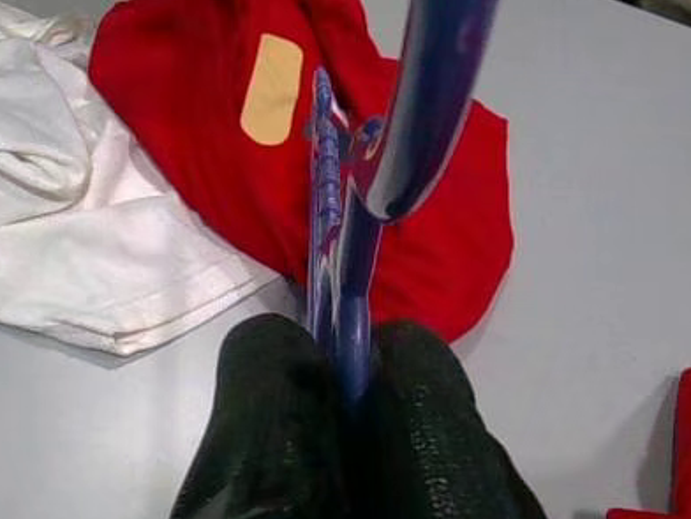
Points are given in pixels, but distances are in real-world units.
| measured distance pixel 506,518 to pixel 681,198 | 41 cm |
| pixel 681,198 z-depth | 42 cm |
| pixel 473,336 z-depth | 30 cm |
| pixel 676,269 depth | 37 cm |
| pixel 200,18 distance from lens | 36 cm |
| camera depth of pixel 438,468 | 6 cm |
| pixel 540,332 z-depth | 31 cm |
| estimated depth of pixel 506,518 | 6 cm |
